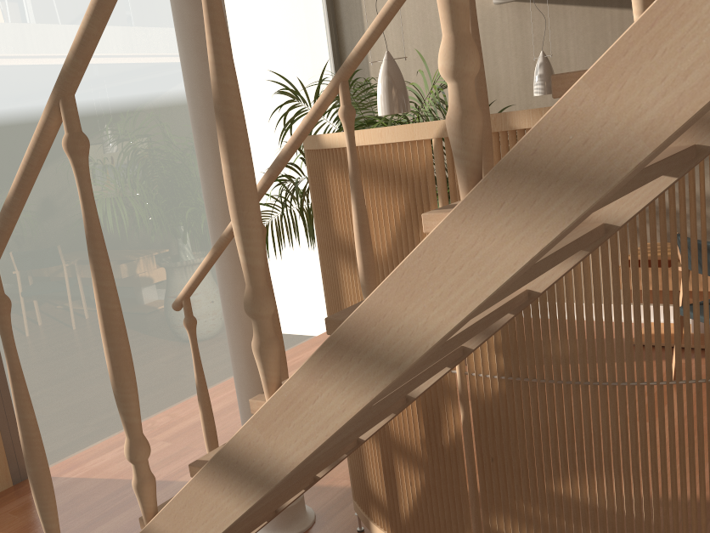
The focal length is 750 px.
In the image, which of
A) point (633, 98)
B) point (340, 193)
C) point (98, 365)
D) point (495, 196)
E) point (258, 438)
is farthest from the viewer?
point (98, 365)

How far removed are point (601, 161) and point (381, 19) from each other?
52.1 inches

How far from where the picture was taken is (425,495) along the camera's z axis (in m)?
2.60

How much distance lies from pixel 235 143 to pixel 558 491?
1.58 meters

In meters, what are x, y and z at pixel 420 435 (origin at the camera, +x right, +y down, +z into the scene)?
(0.22, 0.57, 2.54)

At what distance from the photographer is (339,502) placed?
3.40m

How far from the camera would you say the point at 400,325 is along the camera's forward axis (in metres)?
1.09

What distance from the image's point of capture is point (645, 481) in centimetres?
215

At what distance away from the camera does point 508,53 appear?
559 centimetres

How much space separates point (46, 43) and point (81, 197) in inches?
125

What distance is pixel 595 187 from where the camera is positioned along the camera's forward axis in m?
0.89

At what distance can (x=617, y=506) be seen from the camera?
2188mm

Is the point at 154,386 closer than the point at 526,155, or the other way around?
the point at 526,155

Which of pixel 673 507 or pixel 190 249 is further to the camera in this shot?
pixel 190 249

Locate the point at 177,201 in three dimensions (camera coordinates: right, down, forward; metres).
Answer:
(-1.18, -0.43, 4.99)

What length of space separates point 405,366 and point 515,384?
4.05ft

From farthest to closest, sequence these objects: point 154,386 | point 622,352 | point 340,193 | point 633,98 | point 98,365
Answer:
point 154,386 > point 98,365 > point 340,193 > point 622,352 > point 633,98

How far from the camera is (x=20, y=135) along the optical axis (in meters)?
4.09

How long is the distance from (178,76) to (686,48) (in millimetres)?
4575

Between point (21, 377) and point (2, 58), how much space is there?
110 inches

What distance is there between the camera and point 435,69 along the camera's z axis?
5.95 m

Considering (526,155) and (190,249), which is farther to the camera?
(190,249)

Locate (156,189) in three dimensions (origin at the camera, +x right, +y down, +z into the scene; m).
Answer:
(-1.28, -0.49, 4.85)
